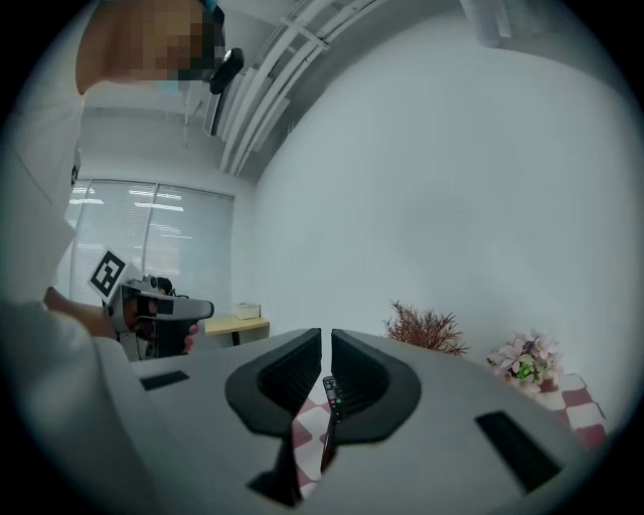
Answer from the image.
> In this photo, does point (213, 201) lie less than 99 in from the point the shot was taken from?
yes
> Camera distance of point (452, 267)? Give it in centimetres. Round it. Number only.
36
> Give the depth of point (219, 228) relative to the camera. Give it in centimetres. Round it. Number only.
171
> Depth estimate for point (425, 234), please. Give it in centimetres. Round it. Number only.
43
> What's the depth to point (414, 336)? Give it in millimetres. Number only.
378
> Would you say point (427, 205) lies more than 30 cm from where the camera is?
yes
